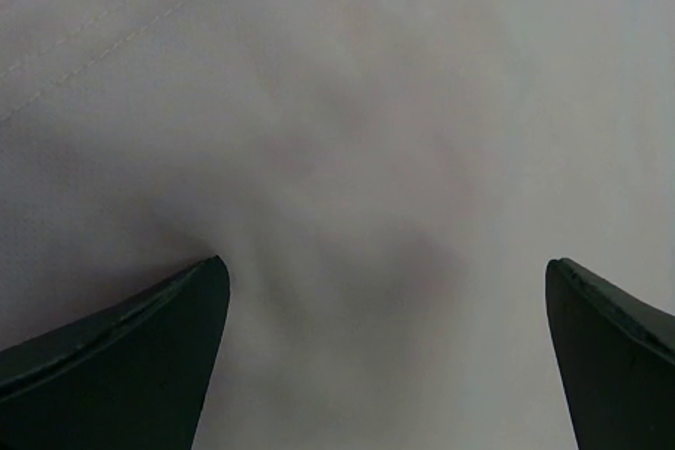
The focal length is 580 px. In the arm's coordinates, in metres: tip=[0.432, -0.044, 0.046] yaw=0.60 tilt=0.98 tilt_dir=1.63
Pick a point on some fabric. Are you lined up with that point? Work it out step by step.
Fabric: pixel (385, 74)
Where the gripper would land if lowered straight down: (332, 252)
Offset right in the image ≈ 0.017 m
Offset up in the image ≈ 0.054 m
Image right, in the arm's axes = (cos(yaw), sin(yaw)) = (cos(0.60), sin(0.60)) = (0.825, 0.565)
Image up, in the arm's axes = (-sin(yaw), cos(yaw)) = (-0.565, 0.825)
Move = offset right · image right + offset up · image up = 0.017 · (0.825, 0.565) + 0.054 · (-0.565, 0.825) = (-0.016, 0.054) m
Goal = tip + move = (0.432, -0.044) + (-0.016, 0.054) = (0.416, 0.010) m
Length of the move = √((-0.016)² + 0.054²) = 0.056 m
Lined up (within 0.02 m)? 0.056 ≥ 0.02, so no
